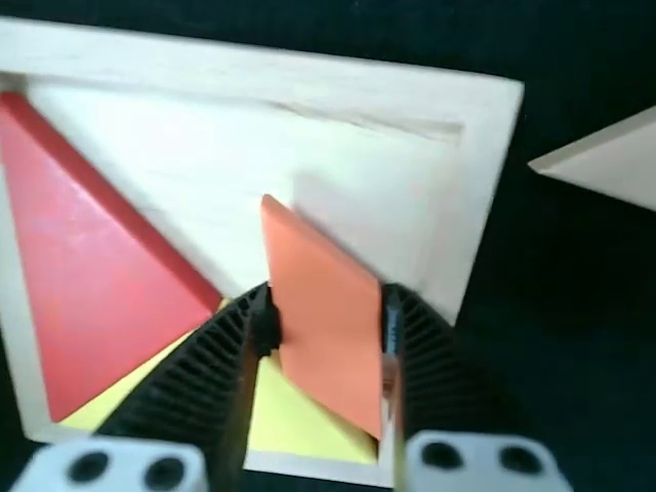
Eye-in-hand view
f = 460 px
<question>Which one is farther, camera-wise: the spot at pixel (161,18) or the spot at pixel (623,446)?</question>
<answer>spot at pixel (623,446)</answer>
<question>At what distance from the camera does the spot at pixel (576,91) appear? [m]</question>
<answer>0.115</answer>
<question>what is distance between the spot at pixel (135,447) and the spot at pixel (100,75)
[m]</question>
<answer>0.090</answer>
<question>What depth would a depth sensor at the camera report for the spot at pixel (486,106)? [m]</question>
<answer>0.110</answer>
<question>The spot at pixel (486,106) is how far from the spot at pixel (161,18)? [m]</question>
<answer>0.084</answer>
<question>Would you say the spot at pixel (371,142) lies more than 0.05 m from where the camera is? Reply YES or NO.</question>
<answer>YES</answer>
<question>How far is the spot at pixel (100,75) from where the picture was taken? [m]</question>
<answer>0.116</answer>
<question>What's the camera's distance to the spot at pixel (135,447)? [m]</question>
<answer>0.076</answer>
